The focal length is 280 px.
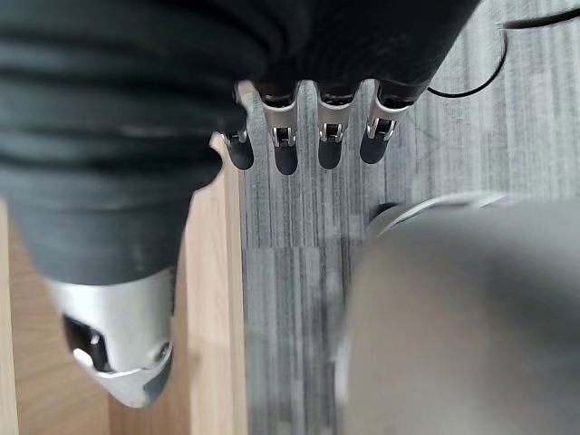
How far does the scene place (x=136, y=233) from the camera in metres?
0.045

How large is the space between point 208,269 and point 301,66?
592 mm

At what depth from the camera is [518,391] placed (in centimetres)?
11.0

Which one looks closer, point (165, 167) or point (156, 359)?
point (165, 167)

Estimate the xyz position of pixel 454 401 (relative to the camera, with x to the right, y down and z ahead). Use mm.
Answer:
(79, 75, 126)

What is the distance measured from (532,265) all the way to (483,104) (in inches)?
20.42

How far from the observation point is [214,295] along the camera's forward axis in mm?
621

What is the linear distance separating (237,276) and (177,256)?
0.610 metres

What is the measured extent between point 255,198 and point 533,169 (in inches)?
21.15

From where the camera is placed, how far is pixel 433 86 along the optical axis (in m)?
0.560

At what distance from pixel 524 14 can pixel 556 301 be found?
67.6cm

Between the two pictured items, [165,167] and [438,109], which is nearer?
[165,167]

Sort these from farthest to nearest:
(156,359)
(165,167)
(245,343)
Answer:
(245,343) → (156,359) → (165,167)

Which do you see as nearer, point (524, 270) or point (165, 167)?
point (165, 167)

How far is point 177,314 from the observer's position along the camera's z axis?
2.109ft

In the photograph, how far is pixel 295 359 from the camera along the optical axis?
629 millimetres

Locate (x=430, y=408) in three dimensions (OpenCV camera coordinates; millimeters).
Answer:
(72, 83, 133)

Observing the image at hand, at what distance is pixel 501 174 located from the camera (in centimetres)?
52.4

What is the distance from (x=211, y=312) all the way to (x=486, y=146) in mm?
635

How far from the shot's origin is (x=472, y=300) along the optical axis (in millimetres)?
156

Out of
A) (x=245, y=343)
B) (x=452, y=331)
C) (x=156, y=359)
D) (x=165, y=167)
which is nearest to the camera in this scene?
(x=165, y=167)

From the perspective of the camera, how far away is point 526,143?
1.683 feet

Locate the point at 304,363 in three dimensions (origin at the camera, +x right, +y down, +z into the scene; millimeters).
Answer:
(63, 289, 623)
